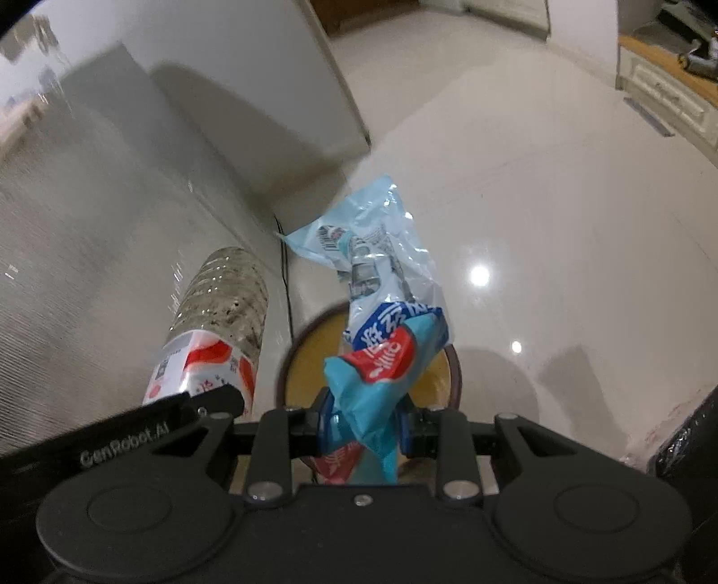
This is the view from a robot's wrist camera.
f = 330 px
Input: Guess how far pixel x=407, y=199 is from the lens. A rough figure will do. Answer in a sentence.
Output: Along the camera's viewing axis, pixel x=407, y=199 is 85 cm out.
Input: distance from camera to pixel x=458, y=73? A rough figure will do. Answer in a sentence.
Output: Pixel x=458, y=73 appears at a camera distance of 107 cm.
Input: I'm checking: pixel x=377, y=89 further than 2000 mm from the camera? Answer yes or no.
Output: no
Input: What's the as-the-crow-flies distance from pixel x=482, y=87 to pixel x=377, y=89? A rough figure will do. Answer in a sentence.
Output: Going straight from pixel x=482, y=87 to pixel x=377, y=89 covers 44 cm.
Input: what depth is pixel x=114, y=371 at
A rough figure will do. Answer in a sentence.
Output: Pixel x=114, y=371 is at a depth of 28 cm.
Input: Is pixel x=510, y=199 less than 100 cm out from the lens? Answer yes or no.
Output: yes
